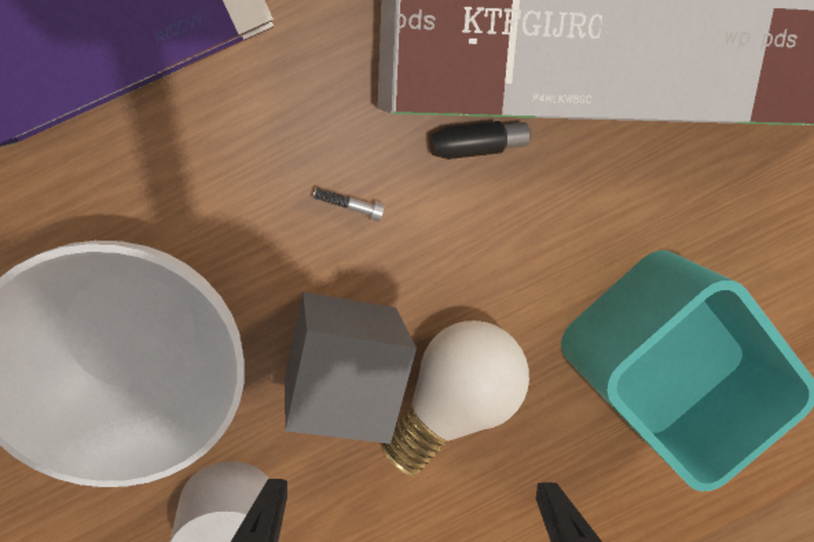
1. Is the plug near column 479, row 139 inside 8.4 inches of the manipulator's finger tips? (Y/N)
Y
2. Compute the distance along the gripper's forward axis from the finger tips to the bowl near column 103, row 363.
12.8 centimetres
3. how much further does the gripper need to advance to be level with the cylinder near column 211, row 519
9.8 centimetres
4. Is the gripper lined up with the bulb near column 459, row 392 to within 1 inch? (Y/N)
N
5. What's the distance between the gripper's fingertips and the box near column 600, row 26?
19.5 centimetres
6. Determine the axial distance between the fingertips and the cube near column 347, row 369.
10.2 centimetres
